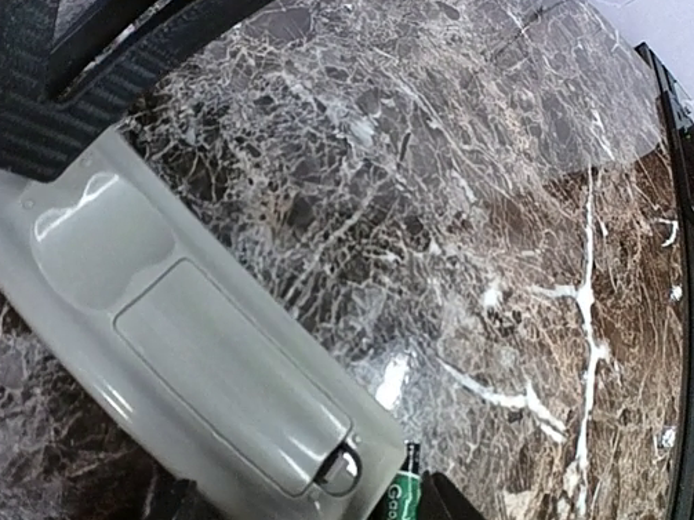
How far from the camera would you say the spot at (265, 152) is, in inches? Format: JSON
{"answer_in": 6.0}

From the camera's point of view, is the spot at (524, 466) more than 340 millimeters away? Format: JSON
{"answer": false}

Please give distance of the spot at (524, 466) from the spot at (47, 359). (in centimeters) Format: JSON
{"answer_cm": 16.1}

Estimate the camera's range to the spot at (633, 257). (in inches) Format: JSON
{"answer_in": 9.9}

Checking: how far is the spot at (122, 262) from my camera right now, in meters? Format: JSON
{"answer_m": 0.094}

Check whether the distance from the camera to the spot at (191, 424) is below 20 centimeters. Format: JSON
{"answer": true}

